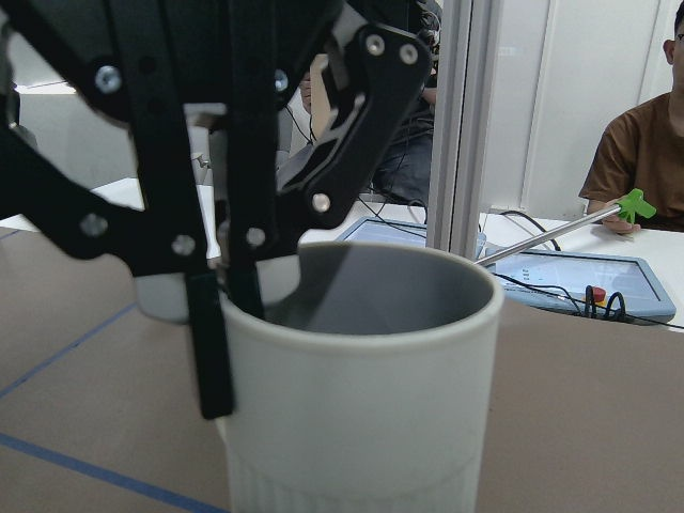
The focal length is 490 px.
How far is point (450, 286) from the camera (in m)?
0.180
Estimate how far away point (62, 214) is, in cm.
11.0
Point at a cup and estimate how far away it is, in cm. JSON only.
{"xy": [361, 378], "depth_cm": 11.6}
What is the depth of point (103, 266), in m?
0.779
